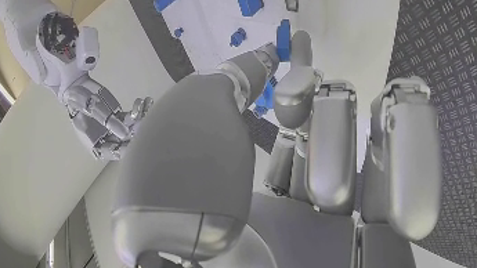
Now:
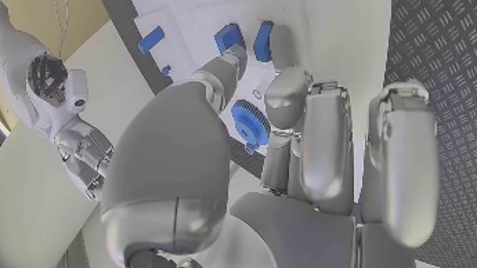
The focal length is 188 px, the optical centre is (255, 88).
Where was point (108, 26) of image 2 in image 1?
out of view
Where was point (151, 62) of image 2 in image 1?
[162, 25]
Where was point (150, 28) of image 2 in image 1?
out of view
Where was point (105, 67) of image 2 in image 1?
[113, 35]
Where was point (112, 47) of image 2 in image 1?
[121, 16]
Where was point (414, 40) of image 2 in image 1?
[424, 3]
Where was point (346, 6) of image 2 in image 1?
out of view
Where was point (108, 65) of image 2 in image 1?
[116, 34]
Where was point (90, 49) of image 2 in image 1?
[99, 17]
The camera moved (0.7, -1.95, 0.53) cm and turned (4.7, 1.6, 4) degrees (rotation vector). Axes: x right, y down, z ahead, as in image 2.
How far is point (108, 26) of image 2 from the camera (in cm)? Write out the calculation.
Same point in image 1: out of view, so can't triangulate
Depth by eye ≈ 113.3 cm
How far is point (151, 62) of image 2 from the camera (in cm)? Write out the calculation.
Same point in image 1: (162, 25)
Lens distortion: too large to triangulate
Depth by eye ≈ 44.3 cm
